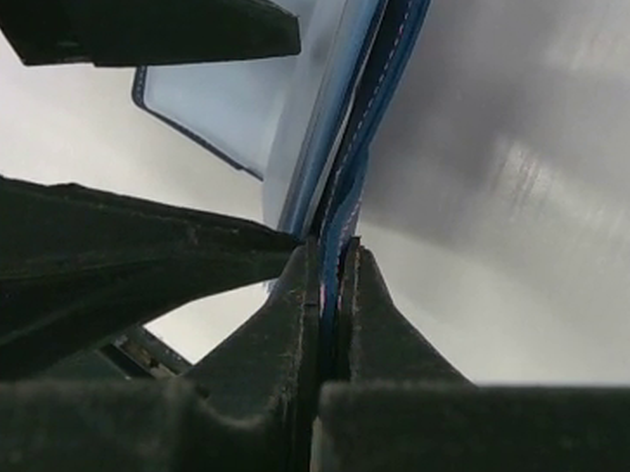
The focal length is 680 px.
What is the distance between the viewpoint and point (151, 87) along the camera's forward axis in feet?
0.874

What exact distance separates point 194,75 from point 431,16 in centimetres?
9.6

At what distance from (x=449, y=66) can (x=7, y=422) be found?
180 millimetres

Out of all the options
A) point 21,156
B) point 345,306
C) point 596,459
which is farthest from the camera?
point 21,156

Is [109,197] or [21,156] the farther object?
[21,156]

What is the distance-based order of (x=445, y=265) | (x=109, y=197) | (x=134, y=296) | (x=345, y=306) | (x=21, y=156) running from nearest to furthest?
(x=345, y=306) → (x=109, y=197) → (x=134, y=296) → (x=445, y=265) → (x=21, y=156)

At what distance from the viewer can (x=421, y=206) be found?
0.711 feet

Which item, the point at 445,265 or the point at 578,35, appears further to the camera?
the point at 445,265

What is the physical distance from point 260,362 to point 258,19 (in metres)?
0.117

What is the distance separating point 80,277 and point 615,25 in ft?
0.467

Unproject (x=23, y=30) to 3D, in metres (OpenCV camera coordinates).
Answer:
(-0.076, -0.054, 0.179)

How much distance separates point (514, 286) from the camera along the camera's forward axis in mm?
208

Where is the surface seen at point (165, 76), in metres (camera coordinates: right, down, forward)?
(-0.057, -0.061, 0.259)

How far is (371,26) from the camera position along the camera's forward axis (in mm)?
144

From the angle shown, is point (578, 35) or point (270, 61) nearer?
point (578, 35)

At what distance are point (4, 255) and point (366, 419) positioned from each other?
0.094m

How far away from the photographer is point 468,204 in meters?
0.207

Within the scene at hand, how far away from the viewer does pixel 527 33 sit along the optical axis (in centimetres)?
18.0

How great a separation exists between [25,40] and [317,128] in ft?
0.281

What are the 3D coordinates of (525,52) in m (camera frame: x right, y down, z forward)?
(0.059, -0.051, 0.182)

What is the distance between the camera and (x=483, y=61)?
189mm

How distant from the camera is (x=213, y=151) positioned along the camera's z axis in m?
0.259

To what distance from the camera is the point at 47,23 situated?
17.7 centimetres
